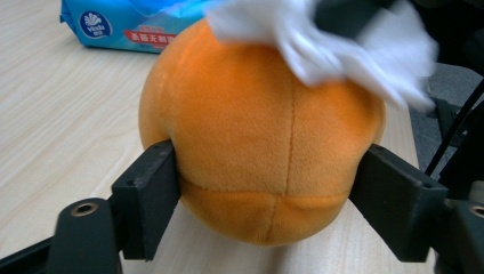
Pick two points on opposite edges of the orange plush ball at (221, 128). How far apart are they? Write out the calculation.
Physical size ≈ 8.1 cm
Opposite edges: (141, 94), (350, 185)
Size in pixels = √((350 − 141)² + (185 − 94)²) = 228 px
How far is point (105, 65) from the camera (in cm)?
26.8
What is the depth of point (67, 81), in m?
0.249
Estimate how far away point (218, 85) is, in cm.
7.0
